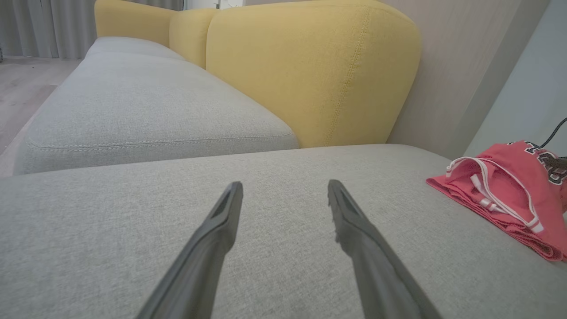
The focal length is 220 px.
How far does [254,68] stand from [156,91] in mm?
401

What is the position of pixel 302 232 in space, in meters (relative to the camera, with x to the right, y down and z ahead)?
(0.016, 0.054, 0.185)

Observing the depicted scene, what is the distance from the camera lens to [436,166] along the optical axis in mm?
423

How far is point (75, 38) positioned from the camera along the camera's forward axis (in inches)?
94.45

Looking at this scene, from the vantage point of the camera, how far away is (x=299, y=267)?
15.4cm

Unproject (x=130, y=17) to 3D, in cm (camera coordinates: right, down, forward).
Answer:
(-147.2, -145.8, 198.0)

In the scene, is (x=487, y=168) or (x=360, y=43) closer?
(x=487, y=168)

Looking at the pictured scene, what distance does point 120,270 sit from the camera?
5.12 inches

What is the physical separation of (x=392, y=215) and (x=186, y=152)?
36.0 centimetres

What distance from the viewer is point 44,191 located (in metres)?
0.181

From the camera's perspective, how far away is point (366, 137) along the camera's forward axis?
63.5cm

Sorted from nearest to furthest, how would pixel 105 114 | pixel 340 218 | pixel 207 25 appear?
pixel 340 218 < pixel 105 114 < pixel 207 25

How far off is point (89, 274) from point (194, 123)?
36.8cm

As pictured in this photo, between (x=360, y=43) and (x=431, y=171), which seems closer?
(x=431, y=171)

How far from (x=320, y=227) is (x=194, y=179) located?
14.2 cm

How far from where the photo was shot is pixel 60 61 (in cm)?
223.9

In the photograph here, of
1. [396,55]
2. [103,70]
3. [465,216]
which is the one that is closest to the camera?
[465,216]

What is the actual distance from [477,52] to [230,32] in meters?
0.923

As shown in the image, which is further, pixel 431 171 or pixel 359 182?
pixel 431 171

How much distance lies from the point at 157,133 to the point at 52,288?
32.9 cm

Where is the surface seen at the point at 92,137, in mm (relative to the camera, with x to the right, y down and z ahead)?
(-312, -52, 343)

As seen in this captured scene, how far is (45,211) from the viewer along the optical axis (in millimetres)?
159

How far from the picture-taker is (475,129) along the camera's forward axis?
69.9 cm
